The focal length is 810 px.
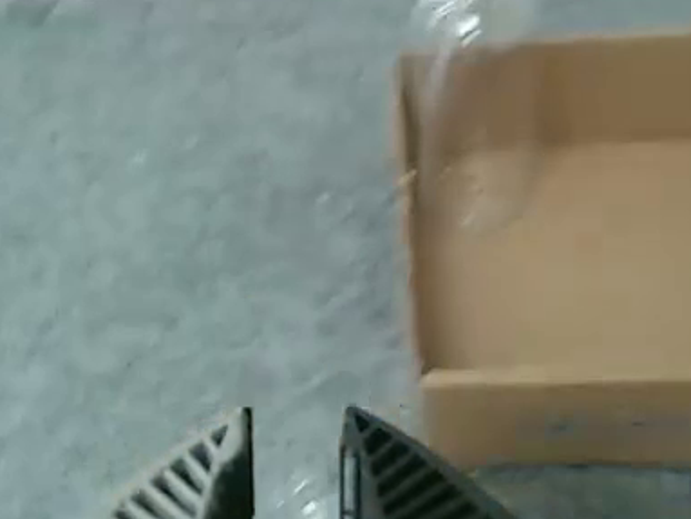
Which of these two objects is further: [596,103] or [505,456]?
[596,103]

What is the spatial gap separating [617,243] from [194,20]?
20.7 centimetres

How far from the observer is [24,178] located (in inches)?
12.72

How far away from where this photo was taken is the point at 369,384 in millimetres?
255

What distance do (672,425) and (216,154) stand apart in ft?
0.627

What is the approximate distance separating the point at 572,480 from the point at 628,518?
0.059ft

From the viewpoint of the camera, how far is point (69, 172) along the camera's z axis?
1.058ft

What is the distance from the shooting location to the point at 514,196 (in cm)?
31.4

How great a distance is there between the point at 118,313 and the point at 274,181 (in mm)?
76

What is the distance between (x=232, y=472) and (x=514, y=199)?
0.223m

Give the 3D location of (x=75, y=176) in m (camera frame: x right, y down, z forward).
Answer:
(-0.106, -0.032, 0.321)

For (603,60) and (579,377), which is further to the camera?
(603,60)

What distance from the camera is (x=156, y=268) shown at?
0.290m

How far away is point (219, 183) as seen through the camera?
0.311 meters

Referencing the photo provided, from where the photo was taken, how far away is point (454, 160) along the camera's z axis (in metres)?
0.317

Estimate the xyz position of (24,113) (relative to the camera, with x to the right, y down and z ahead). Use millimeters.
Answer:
(-134, -61, 345)

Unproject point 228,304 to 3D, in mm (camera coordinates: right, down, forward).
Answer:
(-40, 16, 278)

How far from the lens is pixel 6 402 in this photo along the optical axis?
0.265 metres

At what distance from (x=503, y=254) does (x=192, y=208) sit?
11.7 cm

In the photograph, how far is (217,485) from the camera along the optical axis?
0.349 ft
